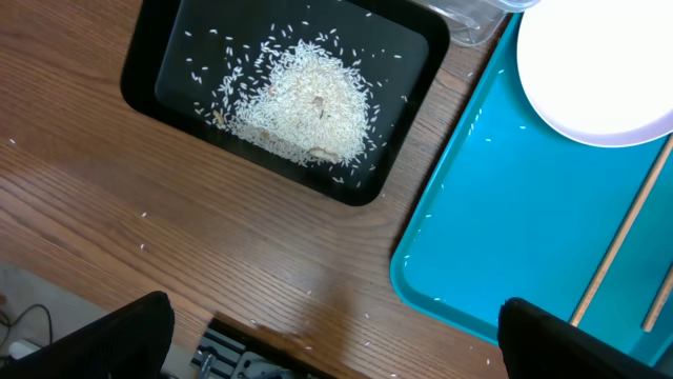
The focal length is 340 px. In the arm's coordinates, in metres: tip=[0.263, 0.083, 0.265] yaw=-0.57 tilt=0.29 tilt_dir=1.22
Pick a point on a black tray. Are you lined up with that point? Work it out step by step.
Black tray: at (405, 31)
Spot straight below the gripper: (353, 178)
Error right in the image ~ 0.048 m
Error up in the image ~ 0.144 m
Image right, in the arm's axes = (cos(yaw), sin(yaw)) = (cos(-0.57), sin(-0.57)) = (0.842, -0.540)
Image up, in the arm's axes = (-sin(yaw), cos(yaw)) = (0.540, 0.842)
Move = error right * image right + error up * image up = 0.048 * (0.842, -0.540) + 0.144 * (0.540, 0.842) = (0.118, 0.095) m
Target = tip + move = (0.263, 0.083) + (0.118, 0.095) = (0.381, 0.178) m
Length of the move = sqrt(0.118**2 + 0.095**2) = 0.151 m
Lined up (within 0.02 m)? 0.151 >= 0.02, so no
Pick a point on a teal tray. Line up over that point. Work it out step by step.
Teal tray: at (527, 199)
Spot straight below the gripper: (353, 178)
Error right in the image ~ 0.180 m
Error up in the image ~ -0.018 m
Image right, in the arm's axes = (cos(yaw), sin(yaw)) = (cos(-0.57), sin(-0.57)) = (0.842, -0.540)
Image up, in the arm's axes = (-sin(yaw), cos(yaw)) = (0.540, 0.842)
Move = error right * image right + error up * image up = 0.180 * (0.842, -0.540) + (-0.018) * (0.540, 0.842) = (0.142, -0.112) m
Target = tip + move = (0.263, 0.083) + (0.142, -0.112) = (0.405, -0.029) m
Length of the move = sqrt(0.142**2 + (-0.112)**2) = 0.181 m
Lined up before moving (within 0.02 m)? 0.181 >= 0.02, so no
